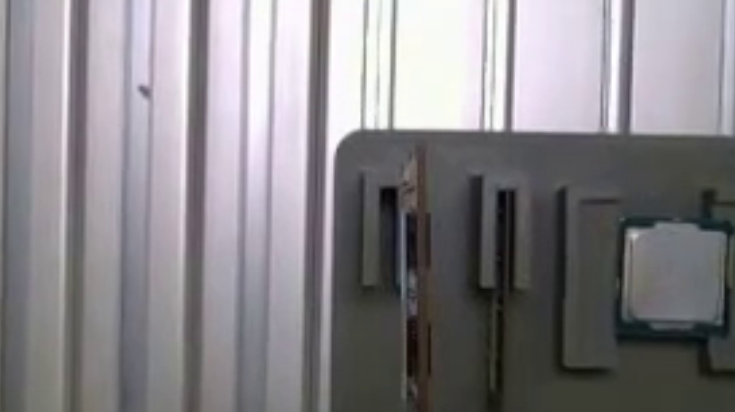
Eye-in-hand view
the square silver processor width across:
3.4 cm
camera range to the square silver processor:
33.3 cm
